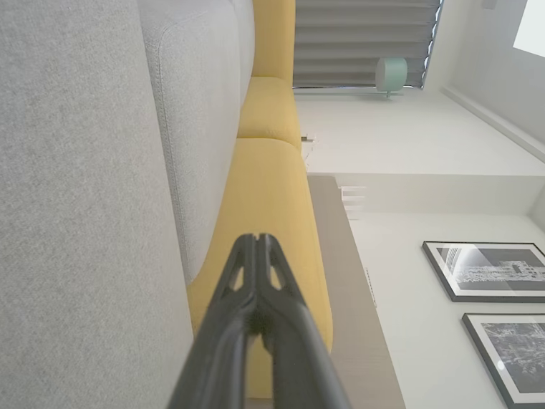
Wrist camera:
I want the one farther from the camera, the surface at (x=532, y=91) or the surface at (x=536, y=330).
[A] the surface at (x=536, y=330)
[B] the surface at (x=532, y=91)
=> [B] the surface at (x=532, y=91)
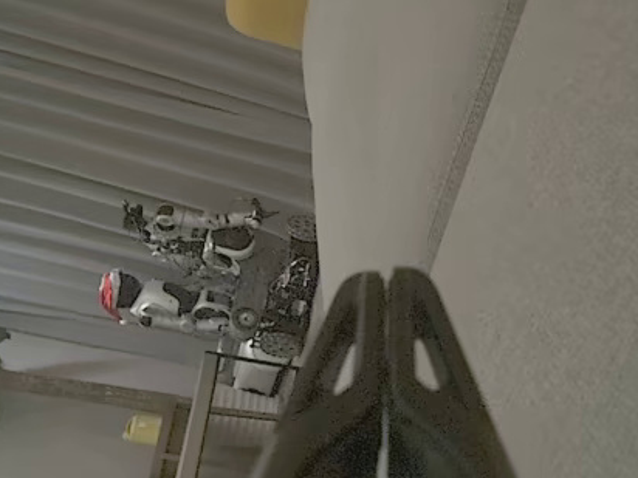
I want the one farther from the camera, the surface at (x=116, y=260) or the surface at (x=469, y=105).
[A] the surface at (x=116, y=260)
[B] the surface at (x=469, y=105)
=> [A] the surface at (x=116, y=260)
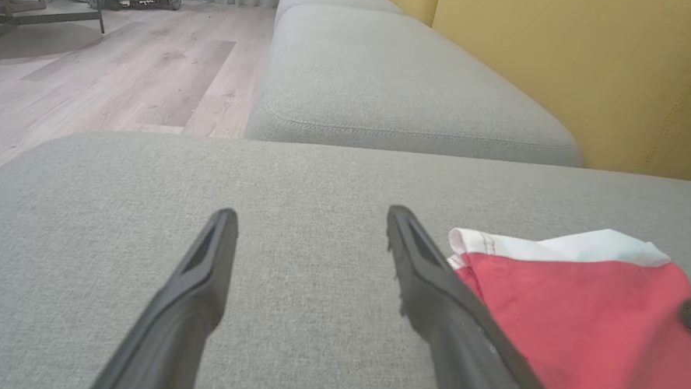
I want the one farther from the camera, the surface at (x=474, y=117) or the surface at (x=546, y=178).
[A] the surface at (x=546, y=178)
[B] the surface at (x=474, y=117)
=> [B] the surface at (x=474, y=117)
